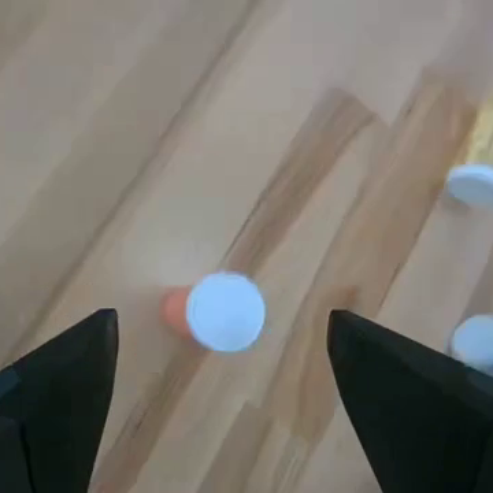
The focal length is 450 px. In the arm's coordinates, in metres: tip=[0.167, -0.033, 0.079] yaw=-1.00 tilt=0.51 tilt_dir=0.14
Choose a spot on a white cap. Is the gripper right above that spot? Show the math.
White cap: at (225, 314)
Going straight down, the gripper lands at: (195, 322)
Error right in the picture ≈ 0.009 m
Error up in the picture ≈ 0.003 m
Picture right, in the arm's axes = (cos(yaw), sin(yaw)) = (cos(-1.00), sin(-1.00)) = (0.540, -0.841)
Picture up, in the arm's axes = (-sin(yaw), cos(yaw)) = (0.841, 0.540)
Move = error right × picture right + error up × picture up = 0.009 × (0.540, -0.841) + 0.003 × (0.841, 0.540) = (0.007, -0.006) m
New position = tip + move = (0.167, -0.033) + (0.007, -0.006) = (0.174, -0.039) m
Length of the move = √(0.007² + (-0.006)²) = 0.009 m
Lined up (within 0.02 m)? 0.009 < 0.02, so yes
